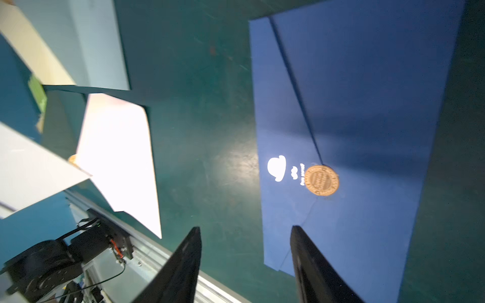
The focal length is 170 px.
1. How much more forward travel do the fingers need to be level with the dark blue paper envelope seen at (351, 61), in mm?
Roughly 53 mm.
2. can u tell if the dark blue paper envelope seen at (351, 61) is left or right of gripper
Right!
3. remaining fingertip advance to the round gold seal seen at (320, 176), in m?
Roughly 0.046 m ahead of the tips.
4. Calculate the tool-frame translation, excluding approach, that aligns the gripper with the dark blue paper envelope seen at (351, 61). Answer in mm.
It's 66 mm to the right and 82 mm up in the gripper's frame.
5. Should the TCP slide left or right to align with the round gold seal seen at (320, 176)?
The answer is right.
